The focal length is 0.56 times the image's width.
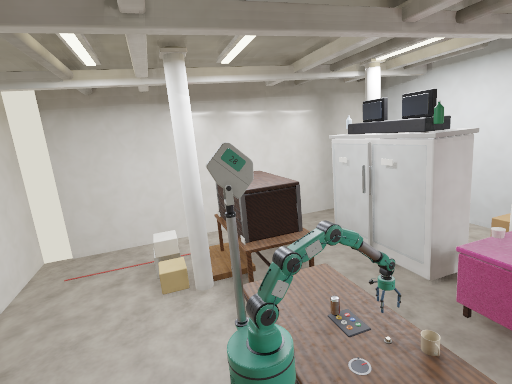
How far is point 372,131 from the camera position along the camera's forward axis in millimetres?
4663

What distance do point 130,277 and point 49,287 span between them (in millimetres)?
1256

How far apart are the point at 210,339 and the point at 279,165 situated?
4490 millimetres

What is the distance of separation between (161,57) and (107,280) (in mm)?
3481

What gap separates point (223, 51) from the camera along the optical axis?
402.4cm

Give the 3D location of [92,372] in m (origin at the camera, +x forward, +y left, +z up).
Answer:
(2.854, 1.571, -1.735)

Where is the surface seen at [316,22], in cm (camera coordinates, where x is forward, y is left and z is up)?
(266.7, -54.3, 152.2)

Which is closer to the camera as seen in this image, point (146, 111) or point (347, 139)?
point (347, 139)

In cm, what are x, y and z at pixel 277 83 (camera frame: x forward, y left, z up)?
(625.2, -45.3, 228.4)

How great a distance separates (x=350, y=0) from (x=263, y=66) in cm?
225.6

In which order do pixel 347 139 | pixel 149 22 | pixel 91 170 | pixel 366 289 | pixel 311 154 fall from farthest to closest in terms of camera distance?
pixel 311 154 → pixel 91 170 → pixel 347 139 → pixel 366 289 → pixel 149 22

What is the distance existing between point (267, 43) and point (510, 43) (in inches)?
154.20

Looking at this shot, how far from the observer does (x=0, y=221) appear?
4.415 m

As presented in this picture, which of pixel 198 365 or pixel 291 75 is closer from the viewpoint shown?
pixel 198 365

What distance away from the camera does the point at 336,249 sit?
5118 mm

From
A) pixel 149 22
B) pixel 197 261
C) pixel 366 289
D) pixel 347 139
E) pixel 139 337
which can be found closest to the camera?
pixel 149 22

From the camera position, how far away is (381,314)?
2.109m

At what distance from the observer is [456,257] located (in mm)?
3946

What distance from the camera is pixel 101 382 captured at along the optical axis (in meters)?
2.724

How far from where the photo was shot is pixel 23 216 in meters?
5.168

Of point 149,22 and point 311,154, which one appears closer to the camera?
point 149,22

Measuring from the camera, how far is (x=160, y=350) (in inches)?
120.71

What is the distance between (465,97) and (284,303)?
5462 millimetres
